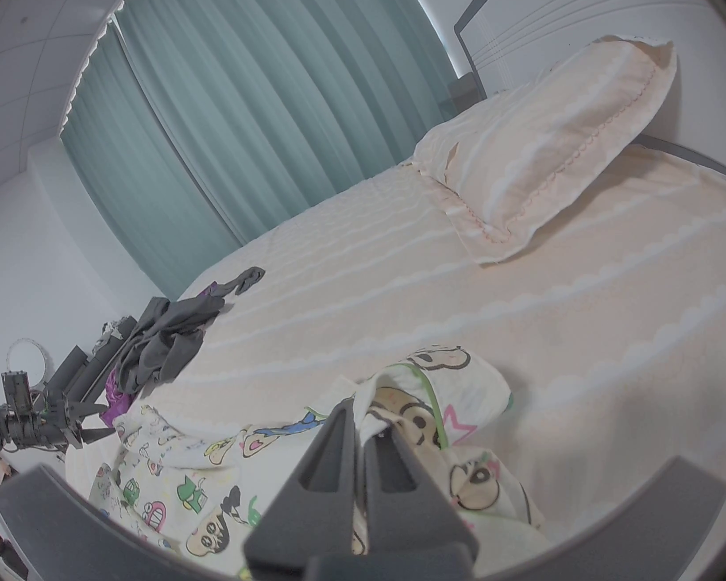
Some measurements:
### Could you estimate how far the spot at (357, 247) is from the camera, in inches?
Depth: 15.4 in.

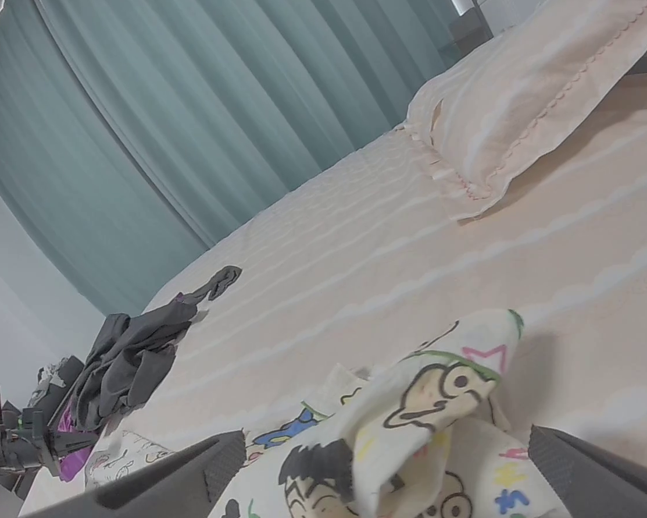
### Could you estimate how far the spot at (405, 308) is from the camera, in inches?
Depth: 9.0 in.

